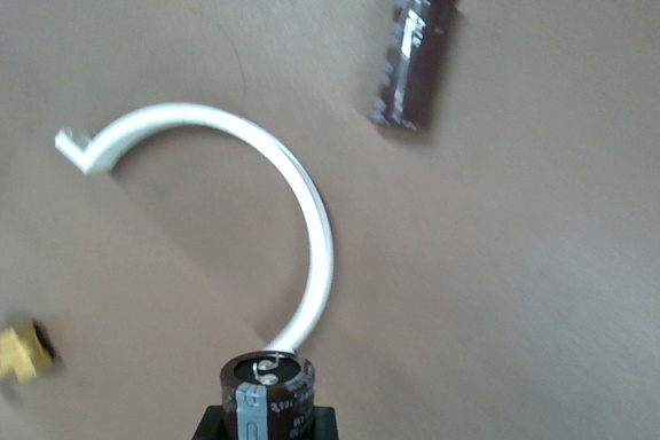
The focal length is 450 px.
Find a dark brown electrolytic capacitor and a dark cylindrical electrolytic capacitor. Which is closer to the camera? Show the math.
Dark brown electrolytic capacitor: at (403, 102), depth ≈ 20.5 cm
Dark cylindrical electrolytic capacitor: at (266, 384), depth ≈ 13.1 cm
Compare the depths: 13.1 < 20.5
Closer: dark cylindrical electrolytic capacitor
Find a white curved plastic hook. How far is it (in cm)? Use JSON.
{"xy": [95, 154], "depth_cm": 24.8}
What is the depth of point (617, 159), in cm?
21.4
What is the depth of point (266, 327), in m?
0.28
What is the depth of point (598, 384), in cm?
24.4
